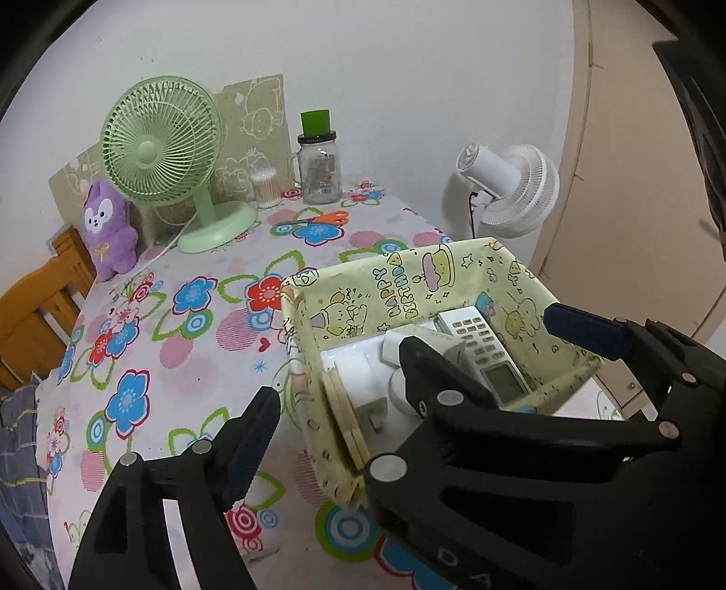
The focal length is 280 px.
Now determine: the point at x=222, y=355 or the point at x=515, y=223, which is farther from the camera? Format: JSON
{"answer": "point at x=515, y=223"}
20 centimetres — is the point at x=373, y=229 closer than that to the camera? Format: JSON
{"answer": false}
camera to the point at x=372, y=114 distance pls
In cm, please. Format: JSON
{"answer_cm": 53.2}
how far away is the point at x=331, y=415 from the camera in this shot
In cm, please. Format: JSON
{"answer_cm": 15.3}
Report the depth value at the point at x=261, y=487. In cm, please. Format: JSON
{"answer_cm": 18.3}
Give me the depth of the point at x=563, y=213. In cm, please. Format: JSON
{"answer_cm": 90.4}
